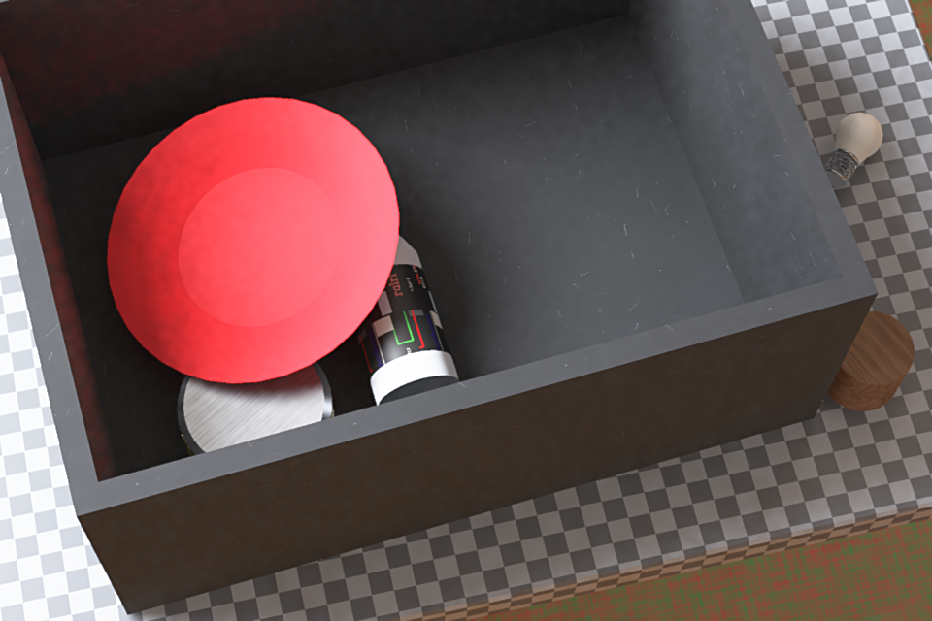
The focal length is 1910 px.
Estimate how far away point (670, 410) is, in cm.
100.5
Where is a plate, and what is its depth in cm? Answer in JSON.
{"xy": [252, 240], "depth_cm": 108.4}
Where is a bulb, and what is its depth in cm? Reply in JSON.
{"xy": [852, 147], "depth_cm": 114.2}
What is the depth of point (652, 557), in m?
1.06
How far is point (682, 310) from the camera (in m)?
1.12
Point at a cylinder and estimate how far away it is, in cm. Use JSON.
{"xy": [874, 364], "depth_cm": 106.5}
